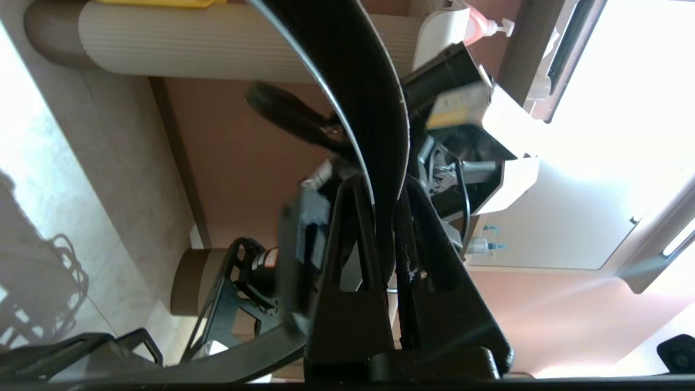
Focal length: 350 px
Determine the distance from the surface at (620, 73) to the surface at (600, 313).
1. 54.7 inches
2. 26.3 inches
1
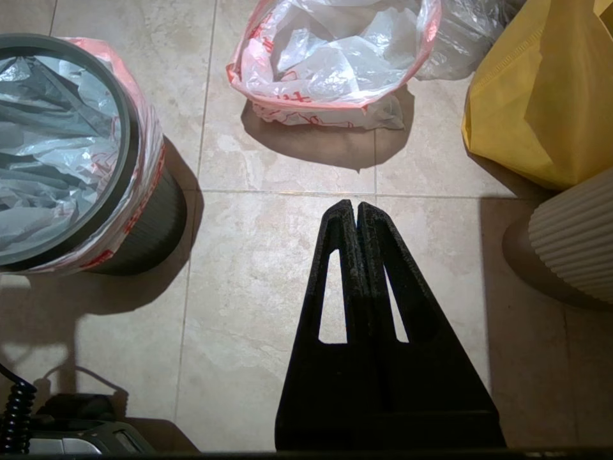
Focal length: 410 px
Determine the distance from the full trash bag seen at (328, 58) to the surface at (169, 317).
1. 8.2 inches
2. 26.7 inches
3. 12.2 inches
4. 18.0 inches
4
